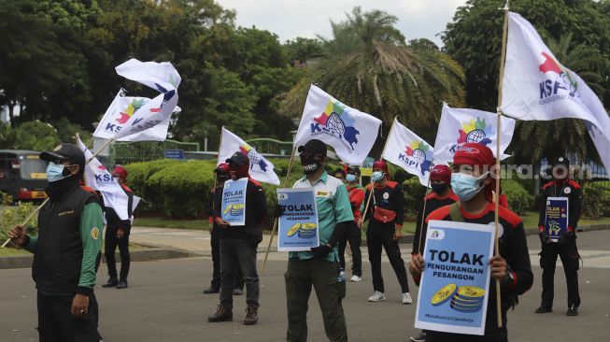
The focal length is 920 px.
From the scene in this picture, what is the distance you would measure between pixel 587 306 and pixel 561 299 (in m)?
0.58

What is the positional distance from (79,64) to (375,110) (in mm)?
27292

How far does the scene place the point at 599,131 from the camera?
5535 mm

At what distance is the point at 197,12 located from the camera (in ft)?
179

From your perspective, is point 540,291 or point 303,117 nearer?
point 303,117

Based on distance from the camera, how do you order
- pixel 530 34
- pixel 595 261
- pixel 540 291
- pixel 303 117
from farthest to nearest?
pixel 595 261, pixel 540 291, pixel 303 117, pixel 530 34

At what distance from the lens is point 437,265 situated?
4.76 m

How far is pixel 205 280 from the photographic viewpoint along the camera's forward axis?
14062mm

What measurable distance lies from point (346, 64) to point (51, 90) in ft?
83.7

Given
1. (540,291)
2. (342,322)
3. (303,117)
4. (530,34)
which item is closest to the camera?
(530,34)

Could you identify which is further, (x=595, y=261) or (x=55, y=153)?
(x=595, y=261)

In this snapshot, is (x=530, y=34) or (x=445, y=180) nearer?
(x=530, y=34)

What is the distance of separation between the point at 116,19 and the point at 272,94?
45.8 feet

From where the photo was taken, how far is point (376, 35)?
30.4 meters

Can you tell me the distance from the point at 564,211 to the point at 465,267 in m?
6.71

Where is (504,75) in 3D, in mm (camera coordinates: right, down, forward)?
(1253, -600, 5762)

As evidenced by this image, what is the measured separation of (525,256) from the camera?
193 inches

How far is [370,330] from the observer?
31.4ft

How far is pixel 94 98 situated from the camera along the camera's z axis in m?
55.5

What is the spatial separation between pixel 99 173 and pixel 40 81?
38.0 m

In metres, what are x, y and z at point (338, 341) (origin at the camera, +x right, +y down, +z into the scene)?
(0.26, 1.33, 7.16)

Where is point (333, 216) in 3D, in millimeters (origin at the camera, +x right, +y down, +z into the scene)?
(243, 380, 7707)

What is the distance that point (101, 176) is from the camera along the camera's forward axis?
461 inches
